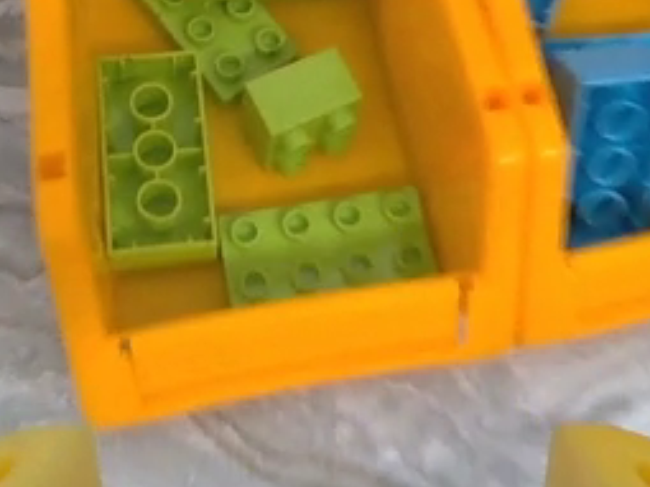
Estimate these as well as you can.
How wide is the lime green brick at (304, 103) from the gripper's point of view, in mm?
~38 mm
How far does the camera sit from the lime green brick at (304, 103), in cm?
~30.2 cm
